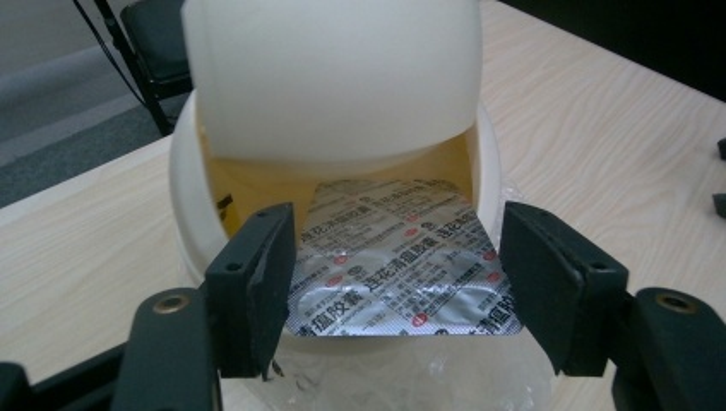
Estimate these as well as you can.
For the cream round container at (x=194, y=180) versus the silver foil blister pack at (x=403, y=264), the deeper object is the cream round container.
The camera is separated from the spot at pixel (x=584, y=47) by 49.9 cm.
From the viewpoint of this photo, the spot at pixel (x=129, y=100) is 137.6 cm away.
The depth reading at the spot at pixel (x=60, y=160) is 120.7 cm.
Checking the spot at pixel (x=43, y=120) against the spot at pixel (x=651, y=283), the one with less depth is the spot at pixel (x=651, y=283).
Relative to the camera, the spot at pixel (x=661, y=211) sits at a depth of 33.3 cm.
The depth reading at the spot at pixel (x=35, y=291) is 26.9 cm.
